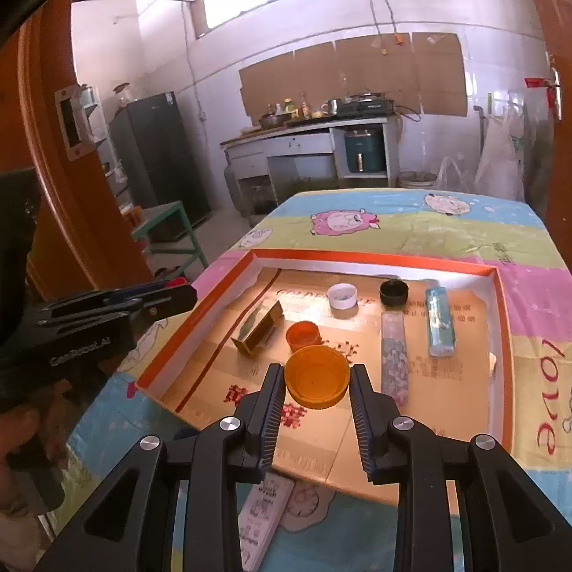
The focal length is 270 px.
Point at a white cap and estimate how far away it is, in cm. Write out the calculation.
Position in the image: (342, 295)
Edges: (327, 296), (357, 296)
Size in pixels = 357 - 327 = 30 px
True size ≈ 3.1 cm
Depth = focal length * true size / size in pixels = 270 * 3.1 / 30 = 27.9 cm
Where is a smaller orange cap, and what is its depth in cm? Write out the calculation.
Position in the image: (303, 335)
Edges: (286, 340), (319, 330)
Size in pixels = sqrt((319 - 286)^2 + (340 - 330)^2) = 34 px
True size ≈ 3.1 cm
Depth = focal length * true size / size in pixels = 270 * 3.1 / 34 = 24.6 cm
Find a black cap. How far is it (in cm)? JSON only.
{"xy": [394, 293], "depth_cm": 27.6}
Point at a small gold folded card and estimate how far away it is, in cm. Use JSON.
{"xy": [261, 332], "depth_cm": 25.8}
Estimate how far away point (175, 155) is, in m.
2.107
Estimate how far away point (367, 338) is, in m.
0.238
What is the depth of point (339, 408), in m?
0.195
